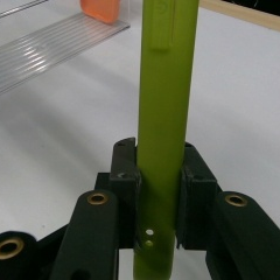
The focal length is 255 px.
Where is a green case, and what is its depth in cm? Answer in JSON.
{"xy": [168, 88], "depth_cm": 7.4}
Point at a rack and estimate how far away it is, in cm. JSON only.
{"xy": [20, 57], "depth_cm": 32.1}
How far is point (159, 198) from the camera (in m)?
0.084
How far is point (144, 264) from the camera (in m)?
0.093
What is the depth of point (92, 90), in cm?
27.1
